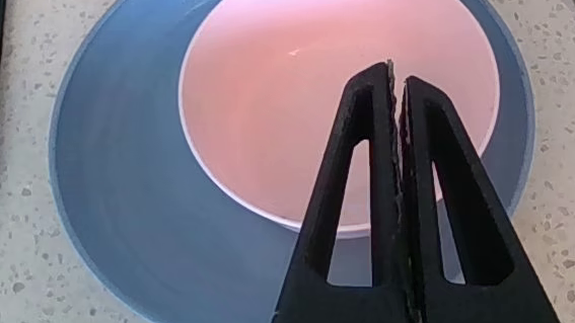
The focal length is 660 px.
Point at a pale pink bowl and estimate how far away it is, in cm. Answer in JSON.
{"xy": [285, 70], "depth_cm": 29.0}
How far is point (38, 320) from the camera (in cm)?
26.0
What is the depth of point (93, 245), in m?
0.250
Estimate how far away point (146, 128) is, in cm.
28.7
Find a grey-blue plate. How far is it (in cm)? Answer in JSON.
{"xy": [133, 220], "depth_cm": 26.3}
